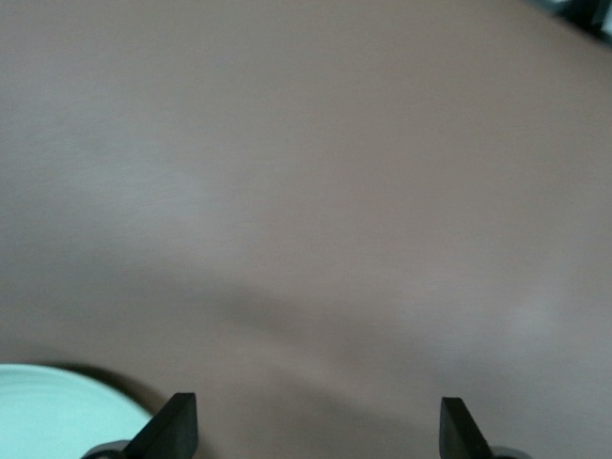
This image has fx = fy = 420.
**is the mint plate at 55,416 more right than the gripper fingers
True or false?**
false

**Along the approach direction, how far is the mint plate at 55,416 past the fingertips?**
0.068 metres

